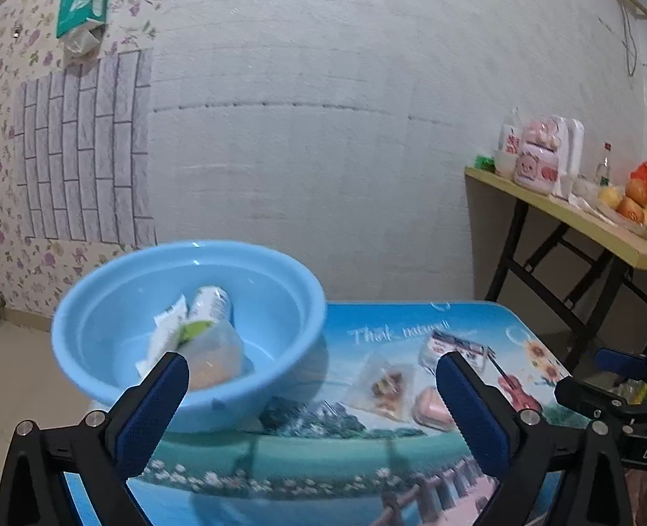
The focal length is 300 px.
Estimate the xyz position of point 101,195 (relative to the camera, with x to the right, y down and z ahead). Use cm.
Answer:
(-67.5, -21.1, 70.5)

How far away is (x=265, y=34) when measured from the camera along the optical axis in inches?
22.47

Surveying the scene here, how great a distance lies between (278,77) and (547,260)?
2.969 ft

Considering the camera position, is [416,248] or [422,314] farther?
[416,248]

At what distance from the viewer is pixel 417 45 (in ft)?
1.98

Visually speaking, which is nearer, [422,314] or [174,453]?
[174,453]

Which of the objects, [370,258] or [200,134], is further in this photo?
[370,258]

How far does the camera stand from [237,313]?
35.6 cm

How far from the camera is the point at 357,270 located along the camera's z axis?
0.89 metres

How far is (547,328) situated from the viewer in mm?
1135

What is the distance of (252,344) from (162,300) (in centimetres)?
12.6

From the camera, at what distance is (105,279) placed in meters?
0.26

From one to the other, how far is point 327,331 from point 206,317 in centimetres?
15.4

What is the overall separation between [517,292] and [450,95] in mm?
789

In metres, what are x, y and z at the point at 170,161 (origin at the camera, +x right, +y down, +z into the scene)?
(-0.413, -0.278, 0.694)

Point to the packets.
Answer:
(202,332)

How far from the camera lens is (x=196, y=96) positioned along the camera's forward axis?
2.050 feet

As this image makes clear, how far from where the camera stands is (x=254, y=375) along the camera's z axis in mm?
166
